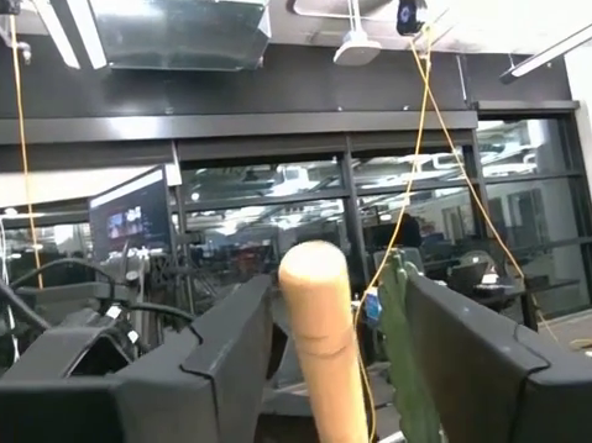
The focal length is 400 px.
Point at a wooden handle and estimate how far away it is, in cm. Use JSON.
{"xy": [313, 270], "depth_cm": 9.5}
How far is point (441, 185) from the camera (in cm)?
408.8
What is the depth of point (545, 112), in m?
4.653
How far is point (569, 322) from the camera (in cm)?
422.1
